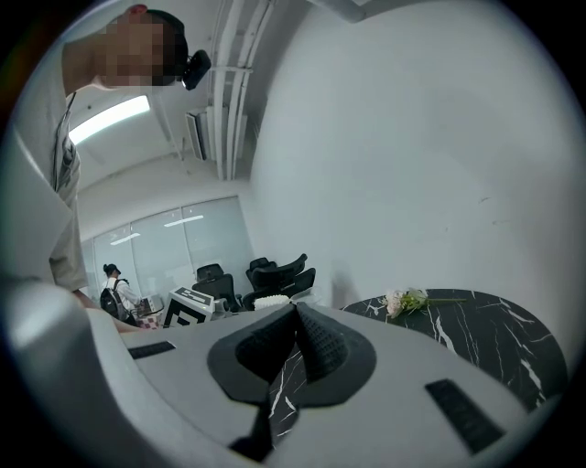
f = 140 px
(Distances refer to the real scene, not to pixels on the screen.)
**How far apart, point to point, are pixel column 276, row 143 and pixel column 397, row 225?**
Straight line: 1.37 m.

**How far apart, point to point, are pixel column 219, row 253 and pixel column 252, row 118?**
Straight line: 2.39 m.

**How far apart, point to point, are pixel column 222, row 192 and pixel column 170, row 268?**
Straight line: 1.72 m.

